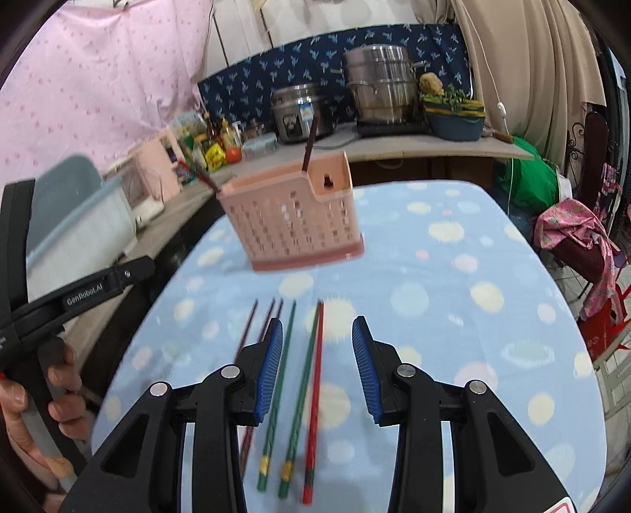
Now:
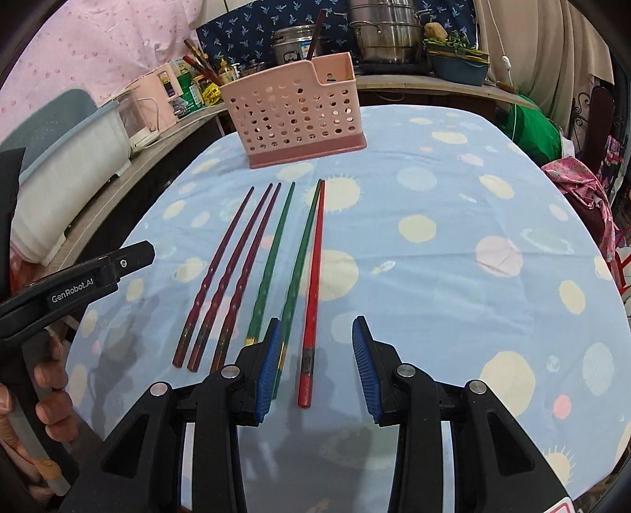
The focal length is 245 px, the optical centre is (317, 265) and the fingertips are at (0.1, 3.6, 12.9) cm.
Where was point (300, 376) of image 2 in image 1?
[304, 486]
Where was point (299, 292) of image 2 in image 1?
[302, 424]
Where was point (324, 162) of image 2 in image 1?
[323, 276]
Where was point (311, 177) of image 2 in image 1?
[311, 296]
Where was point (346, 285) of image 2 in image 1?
[340, 418]
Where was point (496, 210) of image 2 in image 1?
[481, 330]
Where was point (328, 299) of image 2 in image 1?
[325, 428]
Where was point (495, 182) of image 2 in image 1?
[486, 291]
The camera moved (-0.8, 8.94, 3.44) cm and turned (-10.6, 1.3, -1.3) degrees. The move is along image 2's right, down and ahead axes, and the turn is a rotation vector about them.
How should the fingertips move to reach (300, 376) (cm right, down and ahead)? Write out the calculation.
In image 1: (304, 486)
Lens distortion: too large to triangulate
Estimated depth ≈ 14.4 cm
Right of the camera ≈ -1.1 cm
Down from the camera ≈ 7.0 cm
Offset = (right, down, depth) - fingertips = (-1.1, 7.0, 14.4) - (0.1, 3.6, 12.9) = (-1.2, 3.4, 1.5) cm
Between the fingers? no
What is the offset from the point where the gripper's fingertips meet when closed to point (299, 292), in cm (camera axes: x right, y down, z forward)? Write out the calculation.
In image 1: (302, 424)
Lens distortion: too large to triangulate
Estimated depth ≈ 18.7 cm
Right of the camera = (x - centre x) × depth / focal length = (299 - 317) × 18.7 / 245 = -1.4 cm
Down from the camera = (y - centre y) × depth / focal length = (292 - 265) × 18.7 / 245 = 2.1 cm
Offset = (right, down, depth) - fingertips = (-1.4, 2.1, 18.7) - (0.1, 3.6, 12.9) = (-1.5, -1.5, 5.8) cm
Between the fingers? no
